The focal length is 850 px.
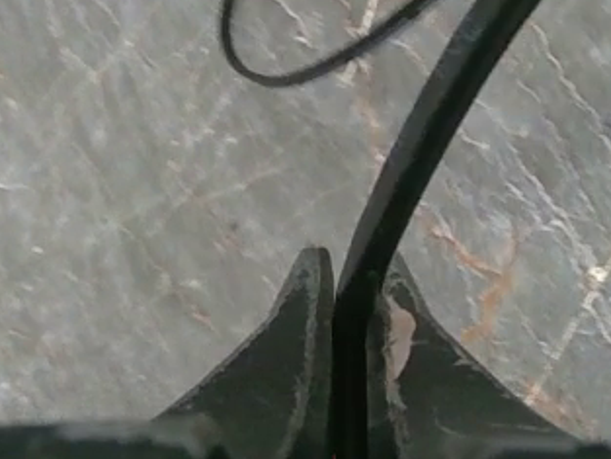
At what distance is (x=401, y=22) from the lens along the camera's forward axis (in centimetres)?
20.3

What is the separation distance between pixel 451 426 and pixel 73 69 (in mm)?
201

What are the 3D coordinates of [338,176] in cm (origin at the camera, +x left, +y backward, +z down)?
(-0.9, -21.3, -1.4)

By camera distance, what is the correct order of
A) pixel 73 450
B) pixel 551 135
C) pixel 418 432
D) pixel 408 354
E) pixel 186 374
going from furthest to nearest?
pixel 186 374 > pixel 551 135 > pixel 408 354 > pixel 418 432 > pixel 73 450

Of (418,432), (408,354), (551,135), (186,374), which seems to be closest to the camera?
(418,432)

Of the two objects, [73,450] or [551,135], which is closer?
[73,450]

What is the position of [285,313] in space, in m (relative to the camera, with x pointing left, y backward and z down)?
(0.002, -0.111, 0.011)

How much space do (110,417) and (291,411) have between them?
184 millimetres

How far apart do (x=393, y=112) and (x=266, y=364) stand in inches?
4.82

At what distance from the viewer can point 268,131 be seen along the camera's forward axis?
0.22m

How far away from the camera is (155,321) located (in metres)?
0.24

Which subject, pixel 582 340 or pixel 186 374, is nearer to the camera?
pixel 582 340

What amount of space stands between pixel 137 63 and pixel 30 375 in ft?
0.33

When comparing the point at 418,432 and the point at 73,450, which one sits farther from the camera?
the point at 418,432

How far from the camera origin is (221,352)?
0.23 meters

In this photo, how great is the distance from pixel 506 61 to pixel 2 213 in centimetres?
16.0

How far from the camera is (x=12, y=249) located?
263mm

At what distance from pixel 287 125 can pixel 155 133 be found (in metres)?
0.04

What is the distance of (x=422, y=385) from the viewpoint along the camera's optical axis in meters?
0.09

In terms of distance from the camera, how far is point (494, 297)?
0.651ft

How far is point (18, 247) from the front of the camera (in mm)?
262

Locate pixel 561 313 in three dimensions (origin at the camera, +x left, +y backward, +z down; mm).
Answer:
(-59, -192, 19)

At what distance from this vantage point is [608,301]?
0.19 meters
